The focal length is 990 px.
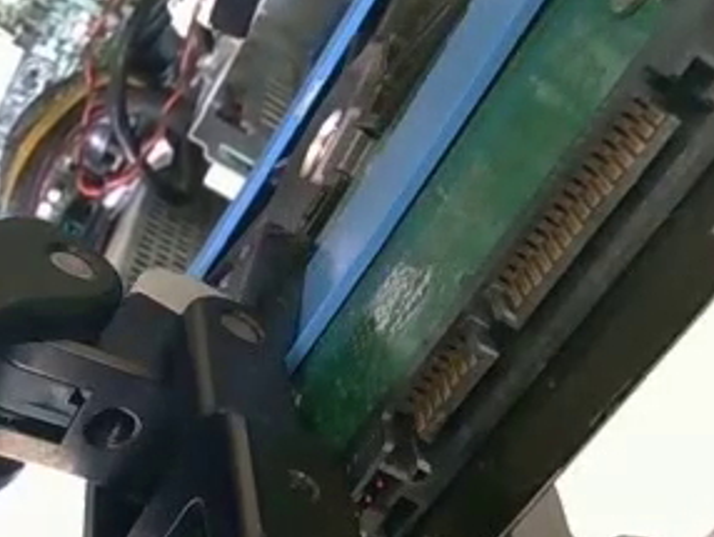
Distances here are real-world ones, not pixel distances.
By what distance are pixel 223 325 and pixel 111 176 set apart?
266 millimetres

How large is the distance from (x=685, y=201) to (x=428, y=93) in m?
0.043

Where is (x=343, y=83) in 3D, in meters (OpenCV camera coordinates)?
(-0.002, -0.029, 0.162)

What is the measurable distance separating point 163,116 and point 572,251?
28.1cm

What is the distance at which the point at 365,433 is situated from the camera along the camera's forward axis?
0.108 m

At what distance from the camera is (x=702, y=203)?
94mm

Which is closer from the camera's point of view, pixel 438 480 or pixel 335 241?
pixel 438 480

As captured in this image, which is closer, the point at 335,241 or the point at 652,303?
the point at 652,303

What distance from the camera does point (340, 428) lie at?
0.114 meters

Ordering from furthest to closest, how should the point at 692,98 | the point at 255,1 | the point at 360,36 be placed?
the point at 255,1
the point at 360,36
the point at 692,98

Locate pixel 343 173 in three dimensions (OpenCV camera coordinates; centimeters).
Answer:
(-0.2, -1.4, 14.7)

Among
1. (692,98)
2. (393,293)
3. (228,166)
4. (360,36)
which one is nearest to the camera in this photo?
(692,98)

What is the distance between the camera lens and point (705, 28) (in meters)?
0.091

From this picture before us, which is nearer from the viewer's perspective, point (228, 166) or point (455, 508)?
point (455, 508)

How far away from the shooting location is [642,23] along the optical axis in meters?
0.098

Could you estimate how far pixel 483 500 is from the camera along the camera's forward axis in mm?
106

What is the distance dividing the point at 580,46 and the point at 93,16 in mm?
327

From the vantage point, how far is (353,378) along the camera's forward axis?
0.116m

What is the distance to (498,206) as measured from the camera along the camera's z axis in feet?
0.346

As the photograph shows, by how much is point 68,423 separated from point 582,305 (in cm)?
5.5

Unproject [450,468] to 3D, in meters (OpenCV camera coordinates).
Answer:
(0.010, 0.021, 0.105)

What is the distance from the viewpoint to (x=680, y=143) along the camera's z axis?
0.308ft

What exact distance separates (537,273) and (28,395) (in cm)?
5.4
